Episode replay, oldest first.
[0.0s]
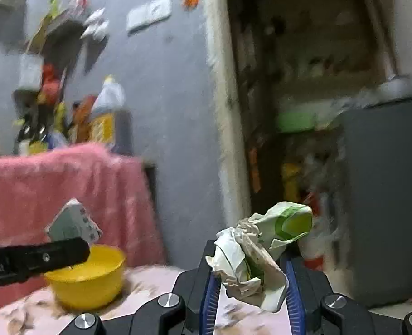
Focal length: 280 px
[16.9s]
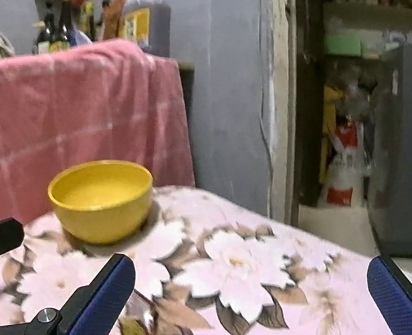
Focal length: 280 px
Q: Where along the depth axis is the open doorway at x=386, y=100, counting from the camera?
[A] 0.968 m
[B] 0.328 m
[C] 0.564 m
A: [A]
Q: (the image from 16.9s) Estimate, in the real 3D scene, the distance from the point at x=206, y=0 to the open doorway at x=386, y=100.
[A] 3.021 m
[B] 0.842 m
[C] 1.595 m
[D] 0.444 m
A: [B]
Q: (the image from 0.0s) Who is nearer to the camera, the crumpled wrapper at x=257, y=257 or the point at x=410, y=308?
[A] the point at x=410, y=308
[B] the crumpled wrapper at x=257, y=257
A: [B]
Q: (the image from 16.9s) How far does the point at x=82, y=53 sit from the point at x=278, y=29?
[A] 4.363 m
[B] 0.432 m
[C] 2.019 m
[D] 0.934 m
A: [B]
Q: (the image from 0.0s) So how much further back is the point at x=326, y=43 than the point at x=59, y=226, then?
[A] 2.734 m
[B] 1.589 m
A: [B]
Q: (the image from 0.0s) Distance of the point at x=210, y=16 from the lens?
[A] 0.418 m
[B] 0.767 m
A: [B]
